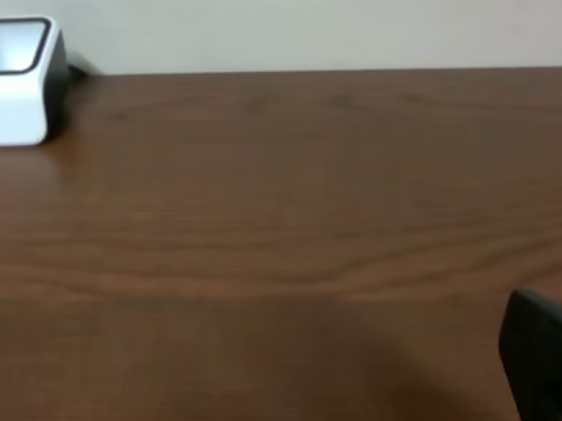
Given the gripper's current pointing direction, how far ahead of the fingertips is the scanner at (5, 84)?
Around 14.4 in to go.
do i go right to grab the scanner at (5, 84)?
No
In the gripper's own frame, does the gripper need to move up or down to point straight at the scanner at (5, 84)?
Move down.
